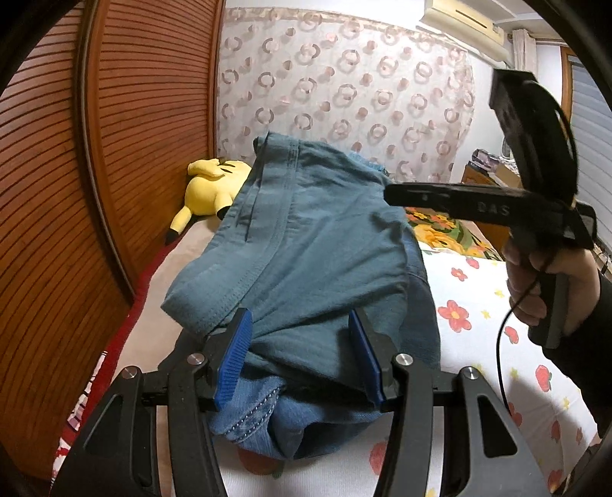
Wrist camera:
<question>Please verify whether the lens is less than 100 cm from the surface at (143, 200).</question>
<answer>Yes</answer>
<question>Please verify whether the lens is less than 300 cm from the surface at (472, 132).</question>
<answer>Yes</answer>
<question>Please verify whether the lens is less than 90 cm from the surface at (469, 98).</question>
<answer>No</answer>
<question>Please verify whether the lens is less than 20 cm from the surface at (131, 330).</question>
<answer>No</answer>
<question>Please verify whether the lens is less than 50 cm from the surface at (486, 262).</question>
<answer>Yes</answer>
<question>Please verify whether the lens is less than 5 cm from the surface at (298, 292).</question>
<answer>No</answer>
